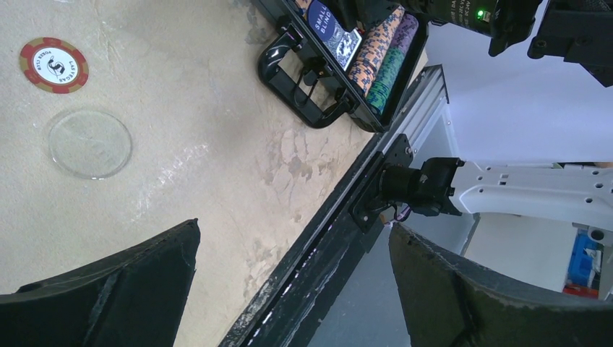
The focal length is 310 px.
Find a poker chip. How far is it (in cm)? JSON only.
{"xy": [54, 66], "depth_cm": 23.2}
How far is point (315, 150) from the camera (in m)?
0.448
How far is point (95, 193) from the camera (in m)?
0.264
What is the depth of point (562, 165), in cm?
69.1
